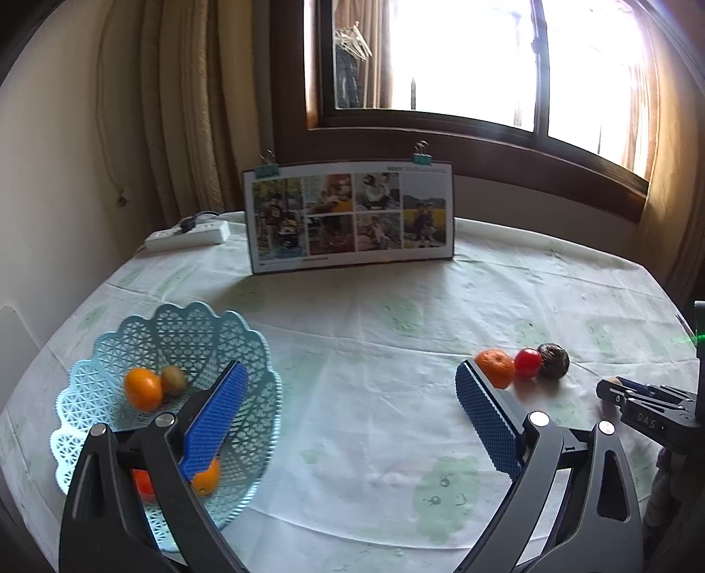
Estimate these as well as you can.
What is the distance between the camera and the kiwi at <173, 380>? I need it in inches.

7.3 inches.

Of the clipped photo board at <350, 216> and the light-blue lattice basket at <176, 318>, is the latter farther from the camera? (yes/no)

No.

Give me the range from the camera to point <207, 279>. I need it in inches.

13.9 inches.

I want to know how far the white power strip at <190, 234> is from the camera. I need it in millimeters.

433 millimeters.

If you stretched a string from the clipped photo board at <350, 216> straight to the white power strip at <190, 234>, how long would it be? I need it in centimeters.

30.9 centimeters.

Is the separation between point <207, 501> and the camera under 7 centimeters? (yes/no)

No.

